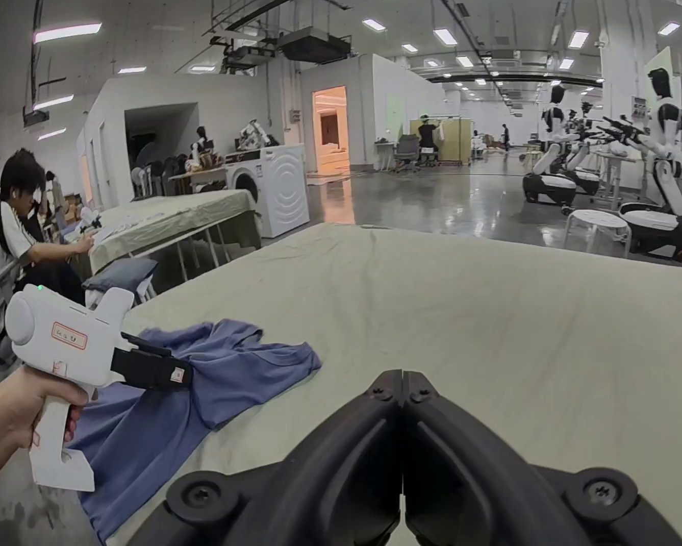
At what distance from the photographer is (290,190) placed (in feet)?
9.21

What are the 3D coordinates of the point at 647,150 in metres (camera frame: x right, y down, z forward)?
(2.268, -0.919, 1.183)

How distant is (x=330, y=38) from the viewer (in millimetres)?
5463

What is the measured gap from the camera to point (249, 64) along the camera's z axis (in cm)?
626.6

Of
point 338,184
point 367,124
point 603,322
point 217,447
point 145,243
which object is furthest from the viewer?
point 367,124

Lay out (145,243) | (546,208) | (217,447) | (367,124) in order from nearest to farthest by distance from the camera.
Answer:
(217,447) < (145,243) < (546,208) < (367,124)

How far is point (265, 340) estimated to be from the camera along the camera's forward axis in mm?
555

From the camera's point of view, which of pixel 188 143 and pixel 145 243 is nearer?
pixel 145 243

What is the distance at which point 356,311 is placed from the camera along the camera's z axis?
60.8 centimetres

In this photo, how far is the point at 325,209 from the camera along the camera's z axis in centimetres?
381.3

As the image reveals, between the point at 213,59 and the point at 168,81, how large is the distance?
58.36 inches

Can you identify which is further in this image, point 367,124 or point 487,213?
point 367,124

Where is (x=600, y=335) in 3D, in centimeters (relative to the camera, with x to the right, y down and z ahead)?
(47.0, 12.9, 38.0)

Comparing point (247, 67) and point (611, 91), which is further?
point (247, 67)

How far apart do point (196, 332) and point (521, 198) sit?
4232mm

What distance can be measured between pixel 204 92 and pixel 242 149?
513.2 cm

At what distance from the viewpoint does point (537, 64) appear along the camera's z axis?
5326 mm

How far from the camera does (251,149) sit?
2.56 m

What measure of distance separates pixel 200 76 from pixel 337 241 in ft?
24.21

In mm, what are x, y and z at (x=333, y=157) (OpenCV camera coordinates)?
(-283, -3237, 7811)

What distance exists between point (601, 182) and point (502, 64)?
5072 mm

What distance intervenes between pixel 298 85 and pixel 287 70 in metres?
0.57

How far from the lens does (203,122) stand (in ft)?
19.70
